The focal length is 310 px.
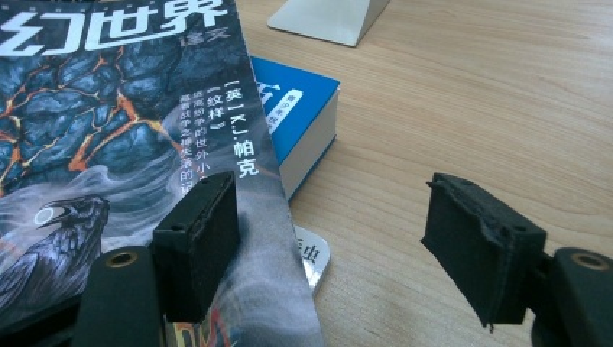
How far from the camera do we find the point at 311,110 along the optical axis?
0.485ft

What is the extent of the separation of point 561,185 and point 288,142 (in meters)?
0.146

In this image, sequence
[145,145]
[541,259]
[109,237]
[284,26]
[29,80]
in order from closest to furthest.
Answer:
[541,259] → [109,237] → [145,145] → [29,80] → [284,26]

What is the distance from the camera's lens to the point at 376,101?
8.19 inches

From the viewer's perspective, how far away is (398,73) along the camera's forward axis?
0.727 feet

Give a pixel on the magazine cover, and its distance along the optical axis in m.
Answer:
(109, 123), 0.130 m

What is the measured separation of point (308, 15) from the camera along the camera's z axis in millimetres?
265

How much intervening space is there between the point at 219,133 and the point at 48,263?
2.58 inches

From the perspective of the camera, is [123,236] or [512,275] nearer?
[512,275]

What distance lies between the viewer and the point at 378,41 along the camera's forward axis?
24.3cm

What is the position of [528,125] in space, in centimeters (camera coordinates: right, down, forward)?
(13.4, -3.0, 18.7)

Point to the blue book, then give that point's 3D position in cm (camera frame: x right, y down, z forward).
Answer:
[301,109], at (-0.2, -3.1, 14.9)

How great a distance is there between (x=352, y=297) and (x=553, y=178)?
0.126 meters

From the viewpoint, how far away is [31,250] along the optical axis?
0.094 metres

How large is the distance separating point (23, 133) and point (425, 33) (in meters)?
0.257

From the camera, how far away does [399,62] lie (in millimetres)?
227

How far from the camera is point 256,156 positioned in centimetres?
10.7

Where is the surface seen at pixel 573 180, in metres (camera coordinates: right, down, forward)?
(0.142, 0.003, 0.165)

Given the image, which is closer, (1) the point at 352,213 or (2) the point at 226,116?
(2) the point at 226,116
